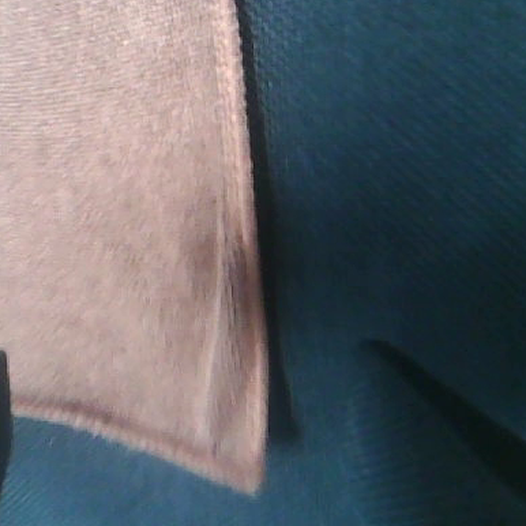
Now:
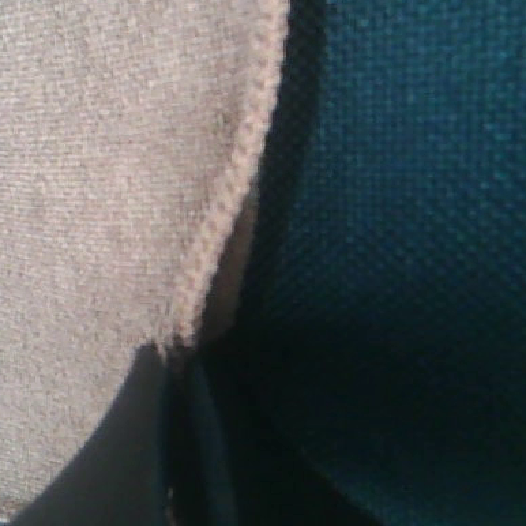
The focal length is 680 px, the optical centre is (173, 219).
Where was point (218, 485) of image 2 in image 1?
on the gripper
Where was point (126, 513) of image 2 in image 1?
on the gripper
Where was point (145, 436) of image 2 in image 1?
on the gripper
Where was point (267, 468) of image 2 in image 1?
on the gripper
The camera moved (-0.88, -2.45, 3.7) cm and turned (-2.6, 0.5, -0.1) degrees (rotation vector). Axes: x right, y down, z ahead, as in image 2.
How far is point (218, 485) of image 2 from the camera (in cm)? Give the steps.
Match in image 1: it moves with the camera, so can't triangulate
Estimated depth ≈ 7.6 cm
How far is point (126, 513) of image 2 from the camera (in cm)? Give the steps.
Match in image 1: it moves with the camera, so can't triangulate
Estimated depth ≈ 7.0 cm
